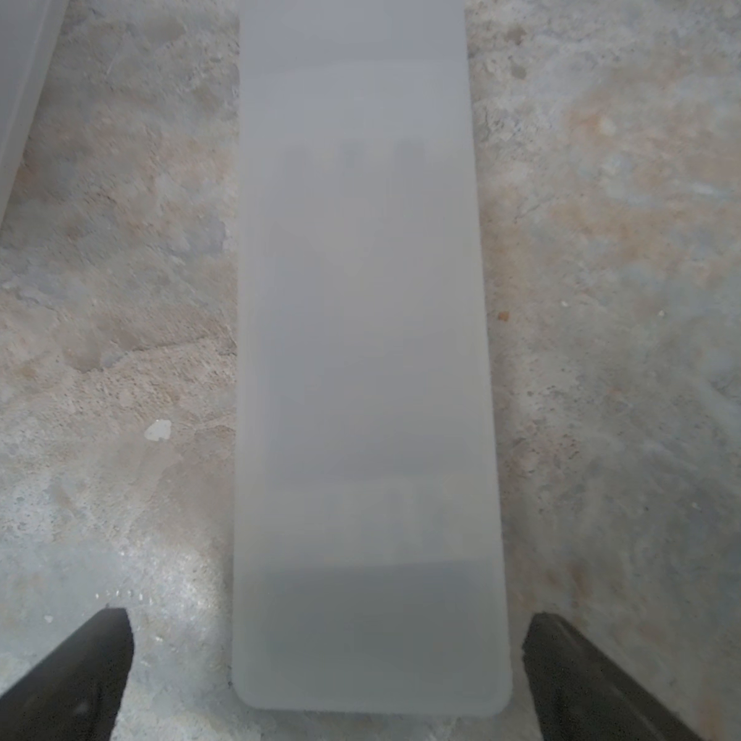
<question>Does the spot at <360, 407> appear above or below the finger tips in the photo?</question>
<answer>above</answer>
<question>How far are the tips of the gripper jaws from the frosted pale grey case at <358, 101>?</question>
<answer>roughly 5.9 inches</answer>
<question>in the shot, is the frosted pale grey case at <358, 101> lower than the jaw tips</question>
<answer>no</answer>
